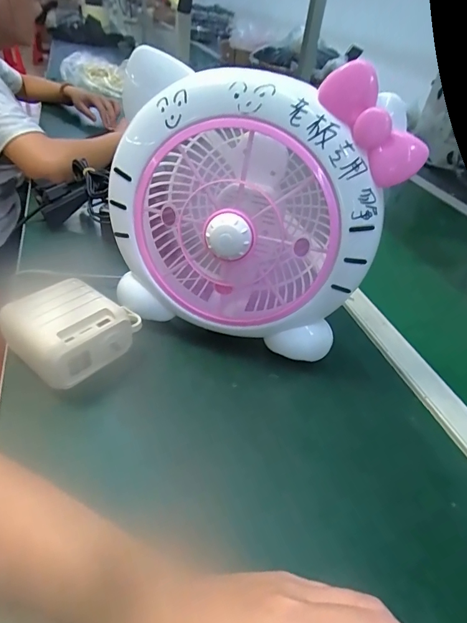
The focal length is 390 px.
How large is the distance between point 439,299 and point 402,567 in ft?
3.628

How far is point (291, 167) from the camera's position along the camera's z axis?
0.430m

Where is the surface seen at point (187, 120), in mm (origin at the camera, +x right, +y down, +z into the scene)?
(-39, -159, 327)

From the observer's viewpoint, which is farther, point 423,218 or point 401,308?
point 401,308

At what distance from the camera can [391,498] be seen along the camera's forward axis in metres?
0.320

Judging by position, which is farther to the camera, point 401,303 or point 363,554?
point 401,303

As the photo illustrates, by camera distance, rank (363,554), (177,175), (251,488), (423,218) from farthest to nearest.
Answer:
1. (423,218)
2. (177,175)
3. (251,488)
4. (363,554)

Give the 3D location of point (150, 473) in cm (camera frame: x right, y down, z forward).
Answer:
(-7.0, 13.7, 33.2)

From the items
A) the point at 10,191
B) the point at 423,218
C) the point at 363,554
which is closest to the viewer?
the point at 363,554

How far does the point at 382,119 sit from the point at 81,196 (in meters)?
0.428

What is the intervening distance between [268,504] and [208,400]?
107mm

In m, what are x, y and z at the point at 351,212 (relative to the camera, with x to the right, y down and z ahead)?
(0.099, -0.083, 0.327)

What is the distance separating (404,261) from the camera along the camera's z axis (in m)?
1.324

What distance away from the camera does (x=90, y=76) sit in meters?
1.277

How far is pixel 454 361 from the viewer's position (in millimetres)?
1149

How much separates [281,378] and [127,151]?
0.263 m

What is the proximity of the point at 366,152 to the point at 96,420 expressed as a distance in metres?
0.325

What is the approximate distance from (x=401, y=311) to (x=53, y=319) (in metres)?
1.217

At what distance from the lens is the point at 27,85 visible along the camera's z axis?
3.483ft

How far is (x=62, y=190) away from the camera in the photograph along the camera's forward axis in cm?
56.2

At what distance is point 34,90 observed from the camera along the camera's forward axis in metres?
1.065

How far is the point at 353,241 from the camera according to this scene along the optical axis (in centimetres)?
34.1
